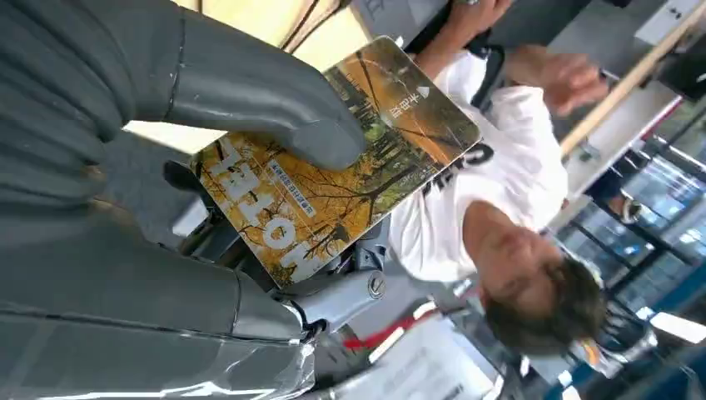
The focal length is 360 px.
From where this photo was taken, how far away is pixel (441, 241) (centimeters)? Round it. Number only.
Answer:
79
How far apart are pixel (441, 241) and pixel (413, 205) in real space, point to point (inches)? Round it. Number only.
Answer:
4
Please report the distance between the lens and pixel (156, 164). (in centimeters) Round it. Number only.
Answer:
140
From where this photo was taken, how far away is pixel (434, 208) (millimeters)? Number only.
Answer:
793
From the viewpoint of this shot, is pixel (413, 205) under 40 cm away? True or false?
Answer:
False
